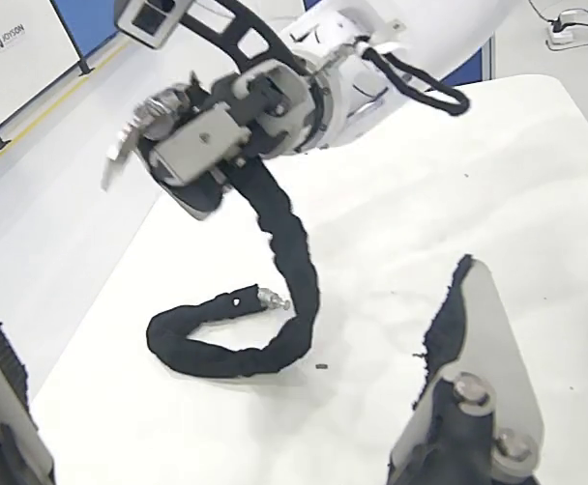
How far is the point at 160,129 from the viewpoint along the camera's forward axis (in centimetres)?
20.7

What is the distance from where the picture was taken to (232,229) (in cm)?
61.7

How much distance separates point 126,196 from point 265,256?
170.2 cm

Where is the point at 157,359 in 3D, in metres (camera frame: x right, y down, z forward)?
(-0.141, 0.123, 0.467)

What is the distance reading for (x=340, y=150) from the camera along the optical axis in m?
0.699

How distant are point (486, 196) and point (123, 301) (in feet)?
1.436

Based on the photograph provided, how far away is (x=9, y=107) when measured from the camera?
3307 millimetres

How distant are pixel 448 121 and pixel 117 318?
1.705 ft

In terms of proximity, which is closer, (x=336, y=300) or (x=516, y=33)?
(x=336, y=300)

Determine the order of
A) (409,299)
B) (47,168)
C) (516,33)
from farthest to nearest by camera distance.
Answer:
1. (47,168)
2. (516,33)
3. (409,299)

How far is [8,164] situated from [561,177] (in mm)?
3201

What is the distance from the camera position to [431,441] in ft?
0.259

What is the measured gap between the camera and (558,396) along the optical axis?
1.159 ft

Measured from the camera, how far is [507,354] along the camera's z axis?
0.100 m

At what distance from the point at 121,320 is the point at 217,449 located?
22.1cm

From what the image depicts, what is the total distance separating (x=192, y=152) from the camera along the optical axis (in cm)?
21.0

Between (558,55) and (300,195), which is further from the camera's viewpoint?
(558,55)

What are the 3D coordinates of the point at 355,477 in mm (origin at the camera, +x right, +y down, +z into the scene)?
(44, 167, 337)

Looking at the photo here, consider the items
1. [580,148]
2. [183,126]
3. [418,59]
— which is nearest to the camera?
[183,126]

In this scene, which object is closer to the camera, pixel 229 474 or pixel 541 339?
pixel 229 474

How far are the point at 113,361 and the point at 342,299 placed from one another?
9.88 inches

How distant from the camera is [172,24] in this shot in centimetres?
27.2

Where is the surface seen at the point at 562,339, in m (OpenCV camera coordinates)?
(0.207, 0.075, 0.388)
